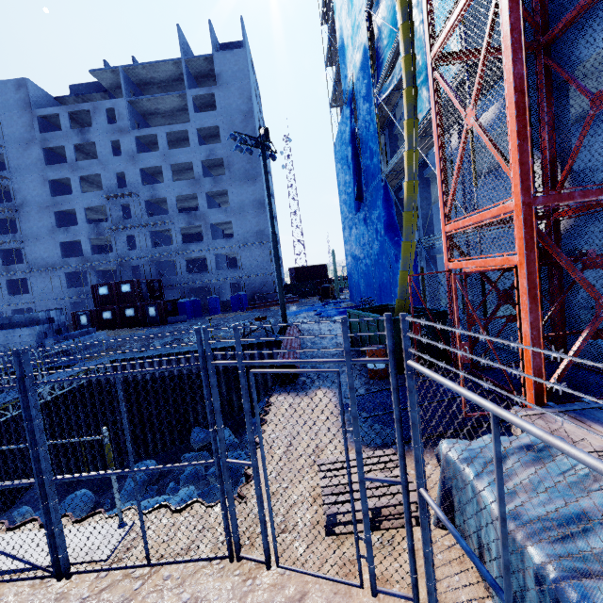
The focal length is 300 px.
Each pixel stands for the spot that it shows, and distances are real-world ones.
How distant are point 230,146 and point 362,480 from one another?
42.8m

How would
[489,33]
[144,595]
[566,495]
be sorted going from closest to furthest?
[566,495]
[144,595]
[489,33]

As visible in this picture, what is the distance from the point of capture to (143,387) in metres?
16.6

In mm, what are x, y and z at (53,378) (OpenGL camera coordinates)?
(-11174, -3456, -13570)

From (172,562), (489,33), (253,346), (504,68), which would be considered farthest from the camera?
(253,346)

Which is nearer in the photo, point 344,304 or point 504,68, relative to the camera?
point 504,68

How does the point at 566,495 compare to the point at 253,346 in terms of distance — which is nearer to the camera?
the point at 566,495

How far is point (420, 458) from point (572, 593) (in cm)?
108

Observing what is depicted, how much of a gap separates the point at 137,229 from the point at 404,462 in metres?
44.4

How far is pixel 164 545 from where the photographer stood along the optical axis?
12.6 feet

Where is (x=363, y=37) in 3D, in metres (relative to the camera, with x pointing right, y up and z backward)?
(3.27, 14.01, -15.98)

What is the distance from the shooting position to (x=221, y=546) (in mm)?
3709

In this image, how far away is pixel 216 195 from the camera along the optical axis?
140ft

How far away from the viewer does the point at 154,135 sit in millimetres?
39781

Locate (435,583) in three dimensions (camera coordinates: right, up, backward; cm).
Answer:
(119, -251, -268)

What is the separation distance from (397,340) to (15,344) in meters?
20.8

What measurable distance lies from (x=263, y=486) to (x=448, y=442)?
2.88 metres

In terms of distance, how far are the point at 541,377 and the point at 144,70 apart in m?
52.0

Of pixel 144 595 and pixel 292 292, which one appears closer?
pixel 144 595

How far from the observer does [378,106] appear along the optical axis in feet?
54.8

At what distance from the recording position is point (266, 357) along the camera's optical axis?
1634 centimetres

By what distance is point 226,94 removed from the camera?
125 feet

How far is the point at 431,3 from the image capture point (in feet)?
22.2
